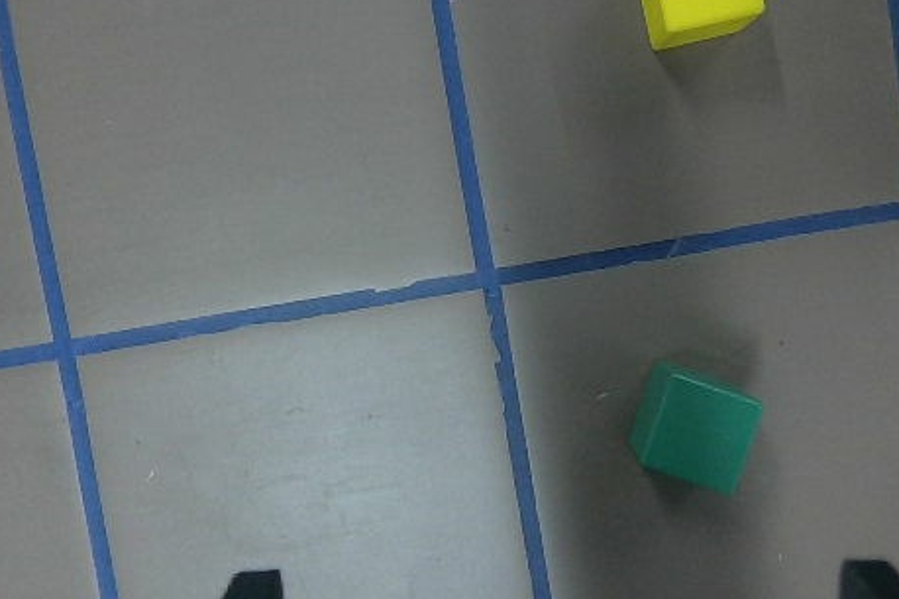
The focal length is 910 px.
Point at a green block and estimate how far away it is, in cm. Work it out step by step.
Location: (695, 427)
Edge pixels: (678, 475), (710, 380)
Span in the image = sqrt((710 - 678)**2 + (475 - 380)**2) = 100 px
Real span ~ 5.0 cm
Depth = focal length * real span / span in the image = 910 * 5.0 / 100 = 45.5 cm
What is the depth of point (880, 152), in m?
0.49
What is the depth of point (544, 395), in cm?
50.3
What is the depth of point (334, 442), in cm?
50.6
